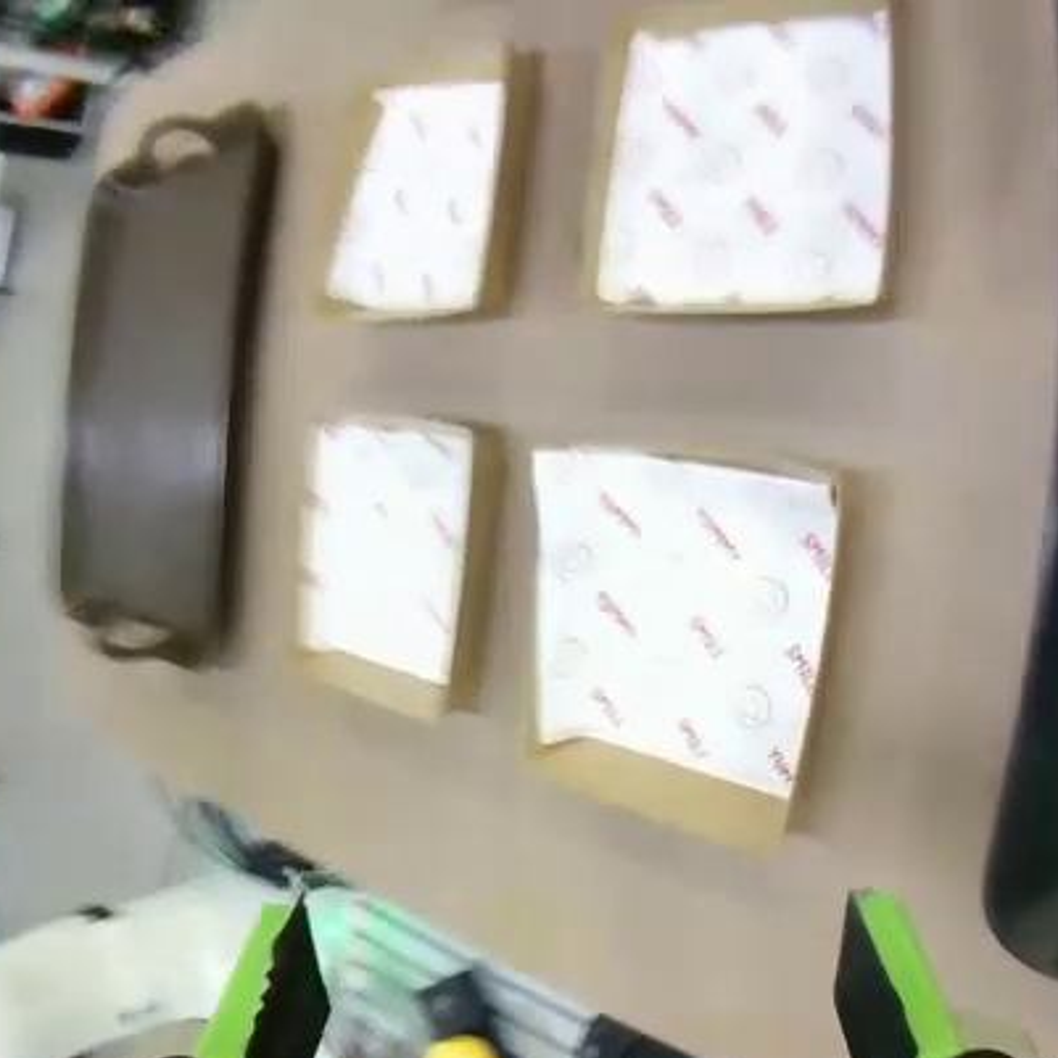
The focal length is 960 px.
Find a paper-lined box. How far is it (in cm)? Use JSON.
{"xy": [402, 499], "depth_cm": 50.1}
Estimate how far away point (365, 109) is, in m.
0.50
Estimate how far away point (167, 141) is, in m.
0.63
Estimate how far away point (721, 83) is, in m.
0.36
